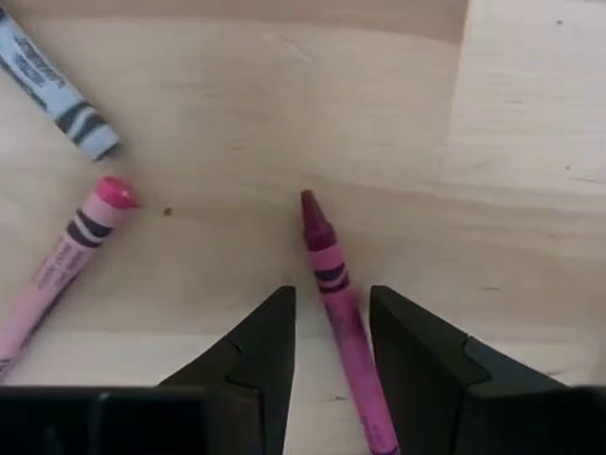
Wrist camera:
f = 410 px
Input: Need depth of the maroon crayon near (320, 247) from the camera.
A. 4.8 centimetres
B. 10.1 centimetres
Output: B.
Input: The pink crayon near (47, 285) is less than 7.5 centimetres from camera, true?
A. No
B. Yes
Output: A.
Input: How far off is the grey crayon near (35, 76) from whoever took this picture?
A. 8.4 centimetres
B. 28.1 centimetres
C. 15.3 centimetres
Output: A.
Input: I need the actual distance from the pink crayon near (47, 285) to the maroon crayon near (320, 247), not the on-screen one.
A. 6.8 centimetres
B. 10.8 centimetres
Output: A.
Input: Find the distance between point (361, 290) and the camera.
A. 19.2 centimetres
B. 6.3 centimetres
C. 11.0 centimetres
D. 3.6 centimetres
Output: C.
Input: How far apart are point (446, 85) and the grey crayon near (35, 76) in real space, point to point?
A. 36.9 centimetres
B. 9.1 centimetres
C. 74.2 centimetres
D. 18.4 centimetres
Output: B.
Input: Is point (32, 406) located more distant from the camera compared to point (326, 30)?
A. Yes
B. No
Output: B.
Input: what depth is point (423, 316) at
A. 3.1 centimetres
B. 5.2 centimetres
C. 8.5 centimetres
Output: C.
